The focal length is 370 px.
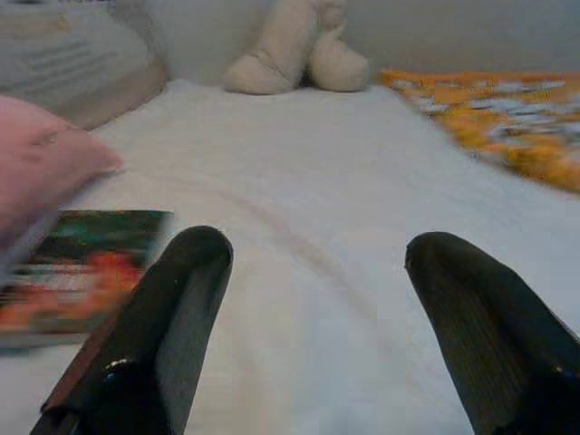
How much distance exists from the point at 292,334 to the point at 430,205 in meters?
0.306

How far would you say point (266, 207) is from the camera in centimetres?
51.0

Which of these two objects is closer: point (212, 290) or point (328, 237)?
point (212, 290)

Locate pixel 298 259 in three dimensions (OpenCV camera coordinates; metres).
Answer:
(0.005, 0.045, 0.406)

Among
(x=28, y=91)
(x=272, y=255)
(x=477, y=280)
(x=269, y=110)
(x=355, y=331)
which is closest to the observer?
(x=477, y=280)

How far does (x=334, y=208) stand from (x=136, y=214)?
0.856 feet

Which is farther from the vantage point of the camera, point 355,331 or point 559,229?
point 559,229

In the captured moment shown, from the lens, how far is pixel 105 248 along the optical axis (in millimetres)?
404

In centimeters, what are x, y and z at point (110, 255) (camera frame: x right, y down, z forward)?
(-19.7, 3.9, 39.5)

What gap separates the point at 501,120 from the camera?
2.833 ft

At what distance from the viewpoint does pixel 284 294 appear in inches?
14.20

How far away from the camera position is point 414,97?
3.440 feet

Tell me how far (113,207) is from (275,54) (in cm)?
80.8

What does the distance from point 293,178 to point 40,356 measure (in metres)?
0.402

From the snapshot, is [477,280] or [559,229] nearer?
[477,280]

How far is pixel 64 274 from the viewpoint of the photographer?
367mm

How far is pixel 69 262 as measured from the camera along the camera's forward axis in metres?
0.382

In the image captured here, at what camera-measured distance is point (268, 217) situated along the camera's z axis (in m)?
0.487

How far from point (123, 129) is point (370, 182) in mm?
572

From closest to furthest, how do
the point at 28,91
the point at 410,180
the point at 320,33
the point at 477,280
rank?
the point at 477,280
the point at 410,180
the point at 28,91
the point at 320,33

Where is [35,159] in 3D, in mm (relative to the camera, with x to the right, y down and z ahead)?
(-310, -70, 440)

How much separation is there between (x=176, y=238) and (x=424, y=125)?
0.862m

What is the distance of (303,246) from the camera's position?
42.7cm
